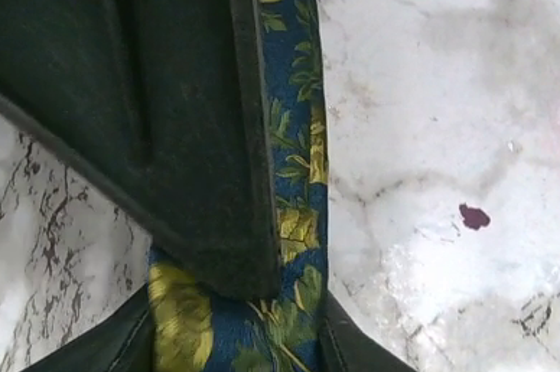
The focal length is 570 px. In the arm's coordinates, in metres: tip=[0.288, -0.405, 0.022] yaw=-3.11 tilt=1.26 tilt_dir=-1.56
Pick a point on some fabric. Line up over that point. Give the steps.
Fabric: at (237, 364)
Spot straight below the gripper: (243, 301)
Gap right in the image: about -0.002 m
Gap up in the image: about -0.023 m
Image right, in the arm's axes = (cos(yaw), sin(yaw)) = (cos(-3.11), sin(-3.11)) = (-1.000, -0.032)
Image up, in the arm's axes = (-sin(yaw), cos(yaw)) = (0.032, -1.000)
Move = gap right * image right + gap up * image up = -0.002 * (-1.000, -0.032) + (-0.023) * (0.032, -1.000) = (0.001, 0.023) m
Target = tip + move = (0.288, -0.405) + (0.001, 0.023) = (0.289, -0.382) m
Distance to move = sqrt(0.001^2 + 0.023^2) = 0.023 m
Lined up already (within 0.02 m)? 0.023 >= 0.02, so no
